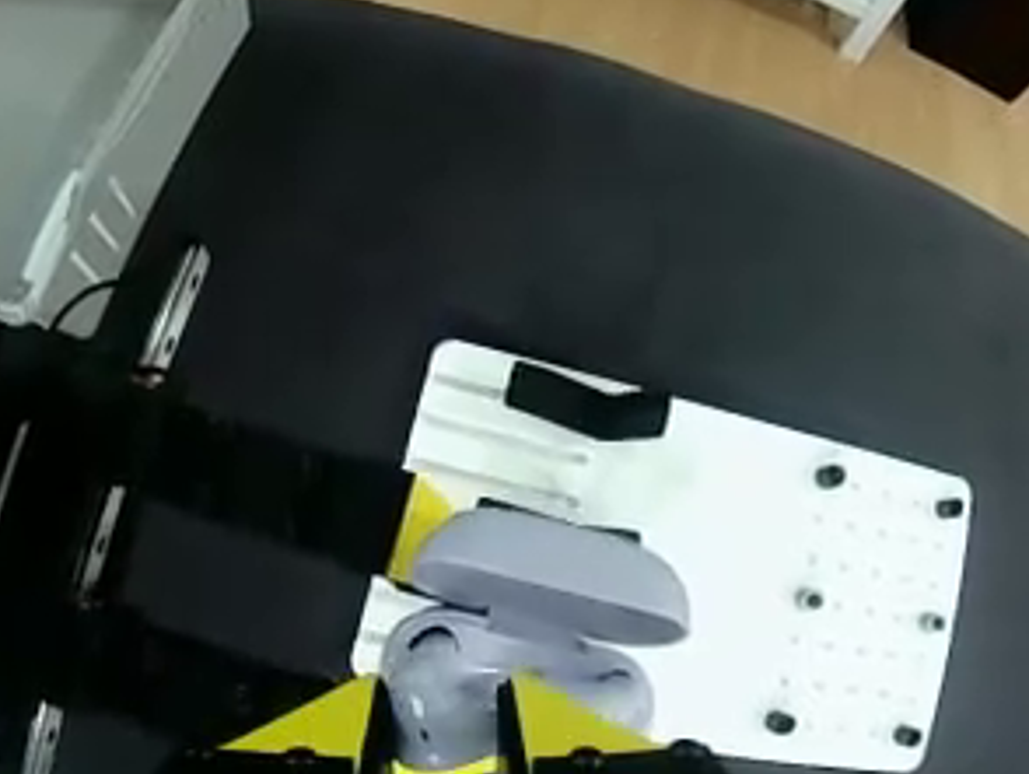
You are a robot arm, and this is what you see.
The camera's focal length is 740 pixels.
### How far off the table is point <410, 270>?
0.0 cm.

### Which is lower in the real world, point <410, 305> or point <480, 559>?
Point <410, 305>.

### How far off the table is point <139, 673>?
19.0 cm.

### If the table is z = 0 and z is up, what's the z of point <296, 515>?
18.9 cm.

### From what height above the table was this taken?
33.1 cm.

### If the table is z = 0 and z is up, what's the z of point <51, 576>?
19.7 cm.

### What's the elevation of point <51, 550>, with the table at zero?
19.7 cm.

